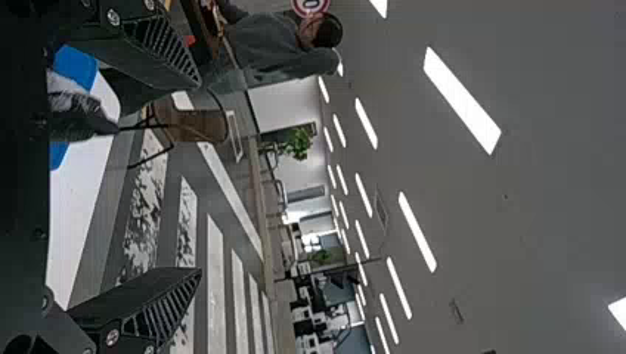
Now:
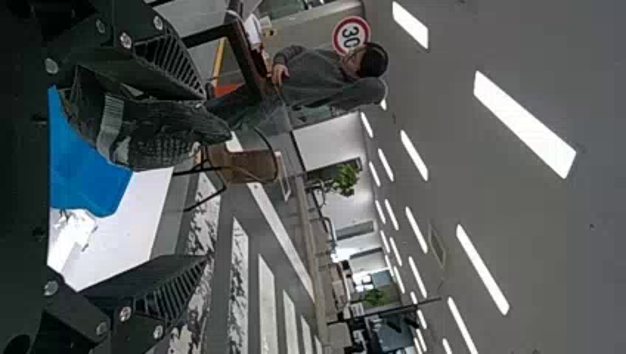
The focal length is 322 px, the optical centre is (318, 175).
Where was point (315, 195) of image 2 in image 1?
[268, 157]
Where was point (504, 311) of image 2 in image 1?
[432, 270]
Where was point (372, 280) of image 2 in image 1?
[320, 242]
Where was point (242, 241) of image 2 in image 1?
[191, 200]
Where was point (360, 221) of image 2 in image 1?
[313, 185]
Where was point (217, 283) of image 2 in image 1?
[164, 242]
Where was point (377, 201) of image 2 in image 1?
[329, 166]
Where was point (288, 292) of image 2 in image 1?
[237, 251]
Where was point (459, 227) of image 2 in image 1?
[401, 195]
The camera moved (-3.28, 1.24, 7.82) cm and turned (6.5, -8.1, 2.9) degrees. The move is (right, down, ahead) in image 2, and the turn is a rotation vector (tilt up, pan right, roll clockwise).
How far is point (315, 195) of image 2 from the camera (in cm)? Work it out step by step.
Match in image 1: (268, 157)
Lens distortion: small
Without the rotation = (268, 157) rotated by (-6.5, 8.1, -2.9) degrees = (314, 195)
Disparity in x = 314 - 315 = -1 px, too small to triangulate
Depth ≈ 889.3 cm
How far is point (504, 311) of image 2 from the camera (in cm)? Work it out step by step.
Match in image 1: (432, 270)
Lens distortion: small
Without the rotation = (432, 270) rotated by (-6.5, 8.1, -2.9) degrees = (499, 311)
Disparity in x = 499 - 504 = -5 px, too small to triangulate
Depth ≈ 397.5 cm
